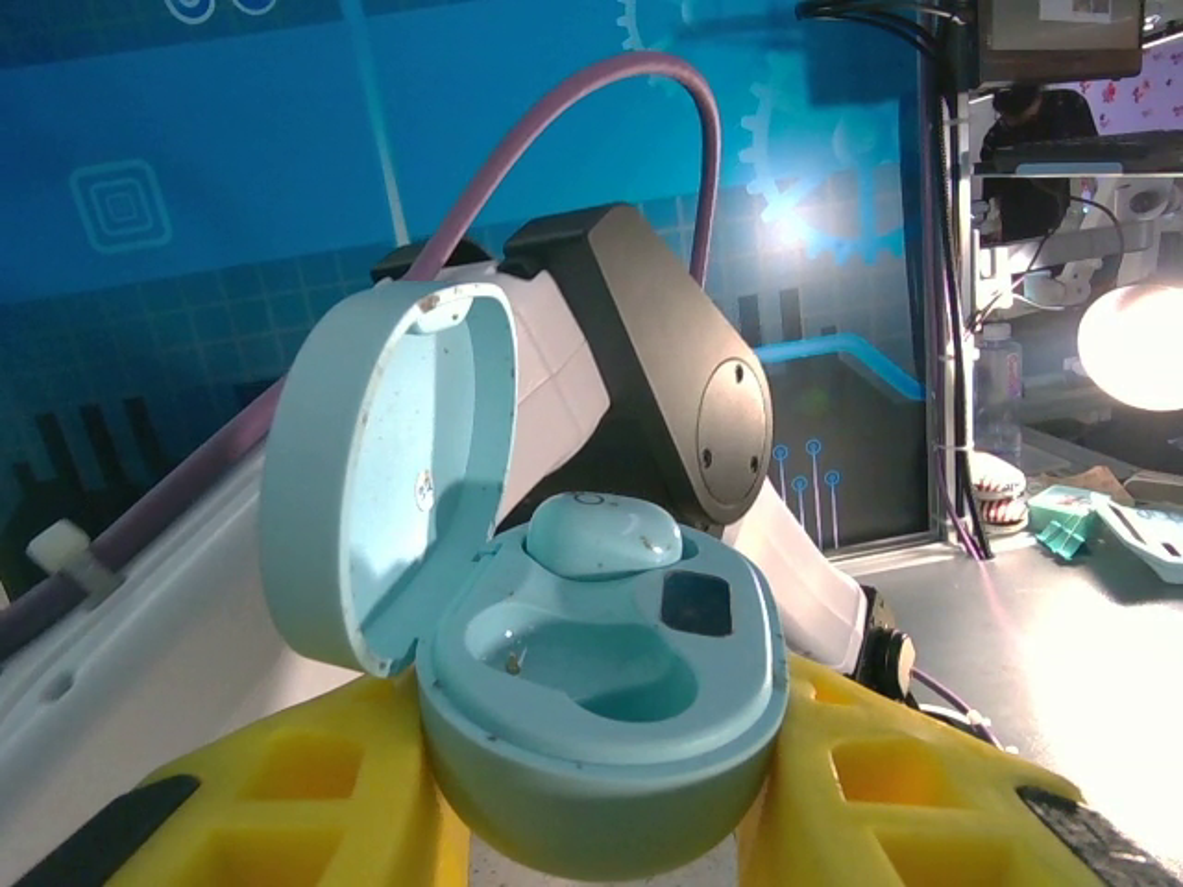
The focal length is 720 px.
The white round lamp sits 0.70 meters from the camera.
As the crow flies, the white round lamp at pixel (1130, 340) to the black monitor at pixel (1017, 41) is 0.31 meters.
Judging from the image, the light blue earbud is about 0.02 meters long.
